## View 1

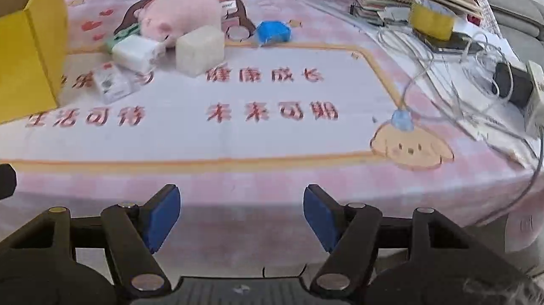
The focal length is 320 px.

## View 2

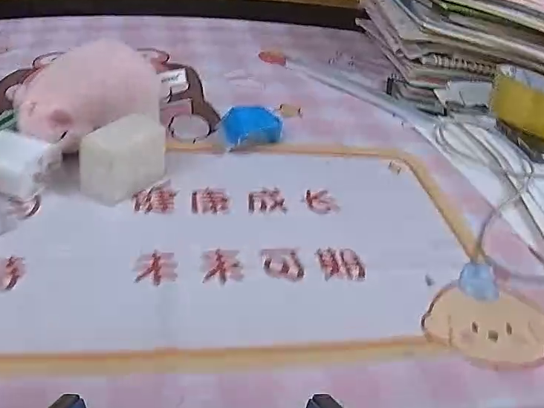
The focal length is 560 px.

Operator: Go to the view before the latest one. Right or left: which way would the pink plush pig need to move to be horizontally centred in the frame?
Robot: right
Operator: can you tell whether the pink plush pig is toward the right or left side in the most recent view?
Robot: left
